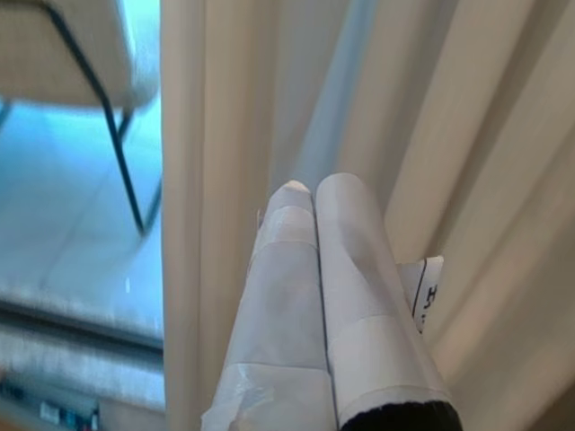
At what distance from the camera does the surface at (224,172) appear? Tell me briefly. It's about 20.5 in away.
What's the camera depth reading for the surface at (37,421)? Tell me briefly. That's 46.6 in.
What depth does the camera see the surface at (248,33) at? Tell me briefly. Around 17.0 in.
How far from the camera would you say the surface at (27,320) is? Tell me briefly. The surface at (27,320) sits about 55.5 in away.
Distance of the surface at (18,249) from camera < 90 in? yes
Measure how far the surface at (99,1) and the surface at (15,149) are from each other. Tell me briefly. Close to 34.8 in.
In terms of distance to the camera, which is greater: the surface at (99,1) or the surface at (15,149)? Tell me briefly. The surface at (15,149) is farther.
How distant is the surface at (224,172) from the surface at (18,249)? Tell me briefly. Approximately 50.3 in.
